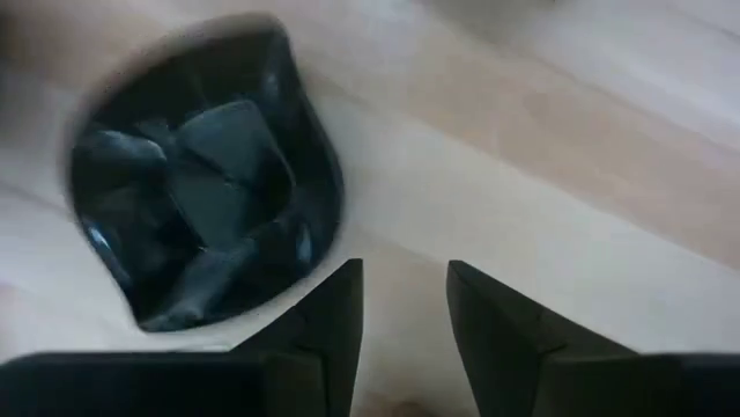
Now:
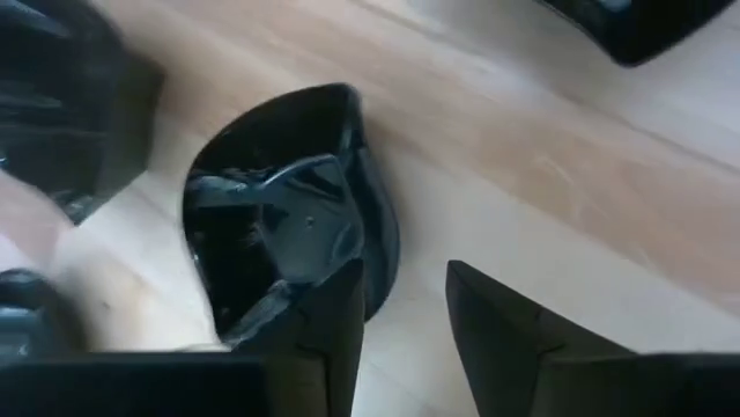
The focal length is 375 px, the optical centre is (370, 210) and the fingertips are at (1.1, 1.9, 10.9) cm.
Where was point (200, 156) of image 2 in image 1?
[99, 108]
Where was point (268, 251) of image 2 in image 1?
[184, 215]
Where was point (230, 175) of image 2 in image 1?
[134, 129]
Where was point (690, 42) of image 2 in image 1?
out of view
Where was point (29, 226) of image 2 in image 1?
out of view
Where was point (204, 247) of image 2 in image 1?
[110, 220]
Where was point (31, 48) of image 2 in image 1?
out of view
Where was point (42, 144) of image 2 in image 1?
out of view
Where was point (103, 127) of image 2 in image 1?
out of view
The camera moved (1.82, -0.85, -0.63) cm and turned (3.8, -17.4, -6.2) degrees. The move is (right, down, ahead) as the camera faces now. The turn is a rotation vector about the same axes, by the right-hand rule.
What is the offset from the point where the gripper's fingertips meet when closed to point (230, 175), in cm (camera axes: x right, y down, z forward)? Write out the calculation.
Same point in image 1: (134, 129)
Lens distortion: small
Without the rotation = (134, 129) rotated by (-3.8, 17.4, 6.2) degrees = (280, 147)
Shift in x = 280 − 230 = 50 px
Pixels from centre = 280 − 370 = -90 px
Depth = (focal length × move right − pixels from centre × move ahead) ÷ shift = (375 × 1.82 − (-90) × (-0.63)) ÷ 50 = (682.5 − 56.7) ÷ 50 = 625.8 ÷ 50 = 12.5 cm
Right of the camera = (x − centre x) × depth ÷ focal length = (230 − 370) × 12.5 ÷ 375 = -4.7 cm
Down from the camera = (y − centre y) × depth ÷ focal length = (175 − 210) × 12.5 ÷ 375 = -1.2 cm
From the fingertips = (right, down, depth) − fingertips = (-4.7, -1.2, 12.5) − (1.1, 1.9, 10.9) = (-5.8, -3.1, 1.6) cm
Would the fingertips close on that exact spot? no
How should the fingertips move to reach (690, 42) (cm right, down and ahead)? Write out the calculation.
Same point in image 1: out of view, so can't triangulate
Estimated depth ≈ 10.1 cm
Right of the camera = (x − centre x) × depth ÷ focal length = (690 − 370) × 10.1 ÷ 375 = 8.6 cm
Down from the camera = (y − centre y) × depth ÷ focal length = (42 − 210) × 10.1 ÷ 375 = -4.5 cm
From the fingertips = (right, down, depth) − fingertips = (8.6, -4.5, 10.1) − (1.1, 1.9, 10.9) = (7.5, -6.4, -0.8) cm
Would the fingertips close on that exact spot? no
